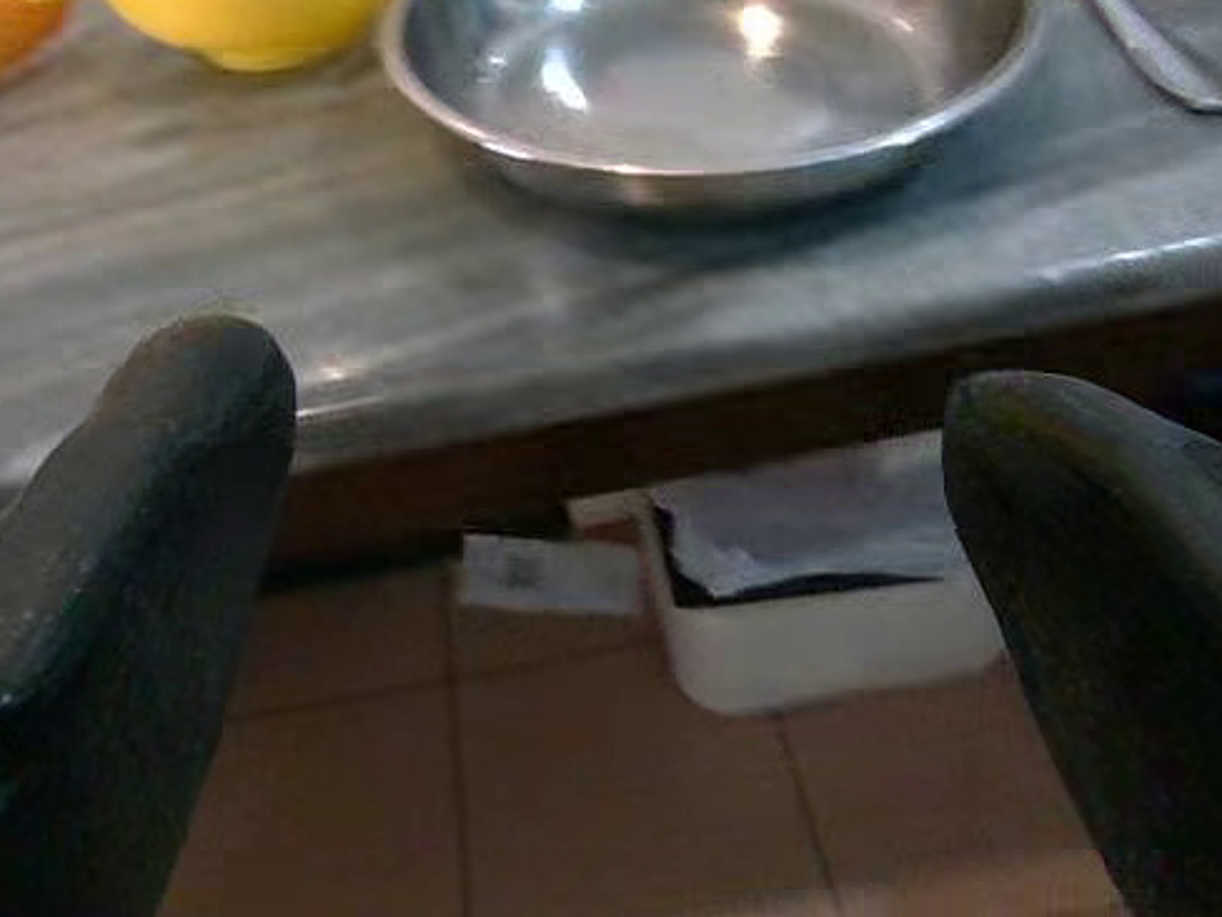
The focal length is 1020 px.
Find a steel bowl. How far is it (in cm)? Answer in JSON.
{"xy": [762, 38], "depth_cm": 29.6}
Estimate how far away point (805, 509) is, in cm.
71.3
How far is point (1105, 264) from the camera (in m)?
0.225
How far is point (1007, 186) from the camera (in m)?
0.243
